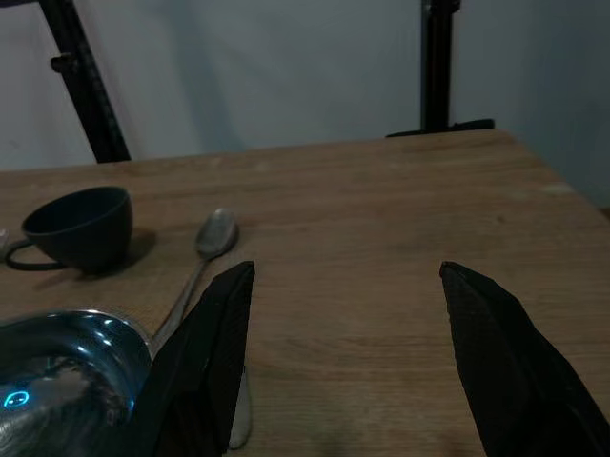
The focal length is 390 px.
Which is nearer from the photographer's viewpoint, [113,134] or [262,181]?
[262,181]

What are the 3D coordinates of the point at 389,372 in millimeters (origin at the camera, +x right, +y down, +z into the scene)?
(47, 83, 211)

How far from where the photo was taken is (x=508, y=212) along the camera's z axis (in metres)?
0.34

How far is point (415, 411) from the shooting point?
0.618 ft

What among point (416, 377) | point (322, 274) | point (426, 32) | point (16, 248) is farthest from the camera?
point (426, 32)

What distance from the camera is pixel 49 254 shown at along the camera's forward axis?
0.34 metres

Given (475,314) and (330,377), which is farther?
(330,377)

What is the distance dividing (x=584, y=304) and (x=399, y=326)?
110 mm

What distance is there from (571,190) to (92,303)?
0.43 metres

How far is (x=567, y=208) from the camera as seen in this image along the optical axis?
331mm

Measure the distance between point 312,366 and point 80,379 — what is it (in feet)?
0.40

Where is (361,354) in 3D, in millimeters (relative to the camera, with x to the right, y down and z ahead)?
(34, 78, 224)

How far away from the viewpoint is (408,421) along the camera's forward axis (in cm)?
18.5

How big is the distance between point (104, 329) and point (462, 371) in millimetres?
182

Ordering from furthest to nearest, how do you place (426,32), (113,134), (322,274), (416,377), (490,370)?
(113,134)
(426,32)
(322,274)
(416,377)
(490,370)

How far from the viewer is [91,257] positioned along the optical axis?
340mm

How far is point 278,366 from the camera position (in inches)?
8.97

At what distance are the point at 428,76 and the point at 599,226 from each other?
2.055 ft

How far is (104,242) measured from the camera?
0.34 m

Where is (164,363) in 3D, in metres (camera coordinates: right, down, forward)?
(-0.025, 0.025, 0.068)

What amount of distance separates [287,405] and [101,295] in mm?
206

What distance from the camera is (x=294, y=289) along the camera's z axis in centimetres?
29.0

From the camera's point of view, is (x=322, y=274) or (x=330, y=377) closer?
(x=330, y=377)
